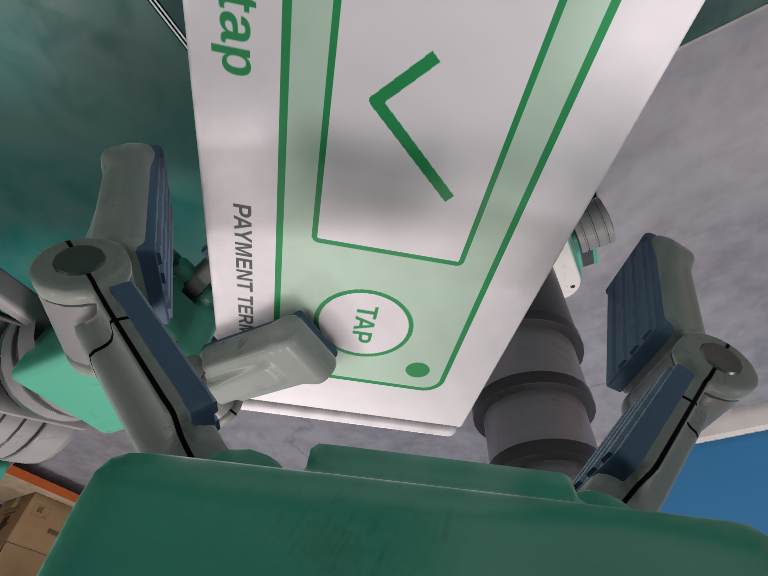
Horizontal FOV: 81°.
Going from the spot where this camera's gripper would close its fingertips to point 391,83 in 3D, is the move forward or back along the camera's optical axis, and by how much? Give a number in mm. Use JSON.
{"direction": "back", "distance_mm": 30}

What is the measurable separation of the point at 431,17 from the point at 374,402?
0.132 metres

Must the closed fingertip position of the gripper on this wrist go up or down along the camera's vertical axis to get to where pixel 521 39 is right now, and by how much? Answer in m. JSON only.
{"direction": "up", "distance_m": 0.031}

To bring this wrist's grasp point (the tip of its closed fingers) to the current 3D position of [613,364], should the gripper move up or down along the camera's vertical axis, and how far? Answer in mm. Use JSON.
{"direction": "down", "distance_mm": 36}

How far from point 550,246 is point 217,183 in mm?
89

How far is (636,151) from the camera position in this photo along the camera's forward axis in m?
1.056

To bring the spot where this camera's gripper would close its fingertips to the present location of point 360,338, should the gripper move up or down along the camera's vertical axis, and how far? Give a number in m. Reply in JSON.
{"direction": "down", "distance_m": 0.034}

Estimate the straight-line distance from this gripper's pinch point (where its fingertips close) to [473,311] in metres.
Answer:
0.036

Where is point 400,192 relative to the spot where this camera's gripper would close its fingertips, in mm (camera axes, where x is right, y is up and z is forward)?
(-2, 6, -13)

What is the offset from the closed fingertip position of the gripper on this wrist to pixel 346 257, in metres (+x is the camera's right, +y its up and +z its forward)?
(-0.017, -0.009, 0.002)

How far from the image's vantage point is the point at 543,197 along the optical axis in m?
0.112

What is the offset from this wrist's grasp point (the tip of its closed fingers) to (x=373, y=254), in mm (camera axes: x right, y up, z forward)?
(-9, -8, 1)

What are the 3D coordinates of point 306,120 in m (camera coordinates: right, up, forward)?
(-0.017, 0.038, 0.101)

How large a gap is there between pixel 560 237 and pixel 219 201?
0.296ft

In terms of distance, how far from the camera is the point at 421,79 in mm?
95

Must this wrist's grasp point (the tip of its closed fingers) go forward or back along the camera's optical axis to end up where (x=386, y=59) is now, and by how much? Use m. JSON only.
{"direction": "back", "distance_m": 0.034}

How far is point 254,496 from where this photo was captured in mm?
41

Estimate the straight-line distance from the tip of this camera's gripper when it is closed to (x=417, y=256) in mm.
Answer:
9

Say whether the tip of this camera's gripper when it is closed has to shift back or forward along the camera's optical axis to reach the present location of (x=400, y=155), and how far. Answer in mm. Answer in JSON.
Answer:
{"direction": "back", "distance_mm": 20}

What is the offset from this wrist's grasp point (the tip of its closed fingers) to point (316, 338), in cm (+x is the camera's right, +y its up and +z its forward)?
(-2.8, -3.4, 1.8)
